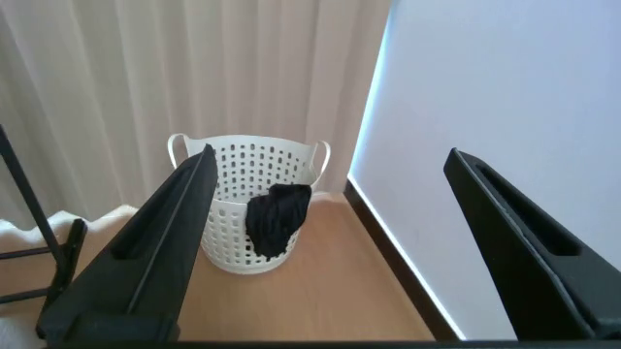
How far away does the spot at <556, 69> sit from the point where this was shot? In inches, please.
Answer:
The photo places the spot at <556, 69> at a depth of 21.8 inches.
how far the spot at <101, 235> from the spot at <389, 116>
In inches, please.
Answer:
The distance of the spot at <101, 235> from the spot at <389, 116> is about 40.8 inches.
How far would I have to move to get from the spot at <287, 115> to the spot at <556, 69> in a straight line? In inches, please.
Answer:
Going straight from the spot at <287, 115> to the spot at <556, 69> covers 28.8 inches.
what is distance of the spot at <389, 116> to the camera
In inches, please.
Answer:
The estimated depth of the spot at <389, 116> from the camera is 40.8 inches.
Report the depth value at the spot at <101, 235>. In inches, please.
Answer:
The depth at the spot at <101, 235> is 41.4 inches.
Give me the direct distance from the spot at <391, 152> to the spot at <115, 222>. In inches, please.
Answer:
The distance separating the spot at <391, 152> and the spot at <115, 222> is roughly 38.6 inches.
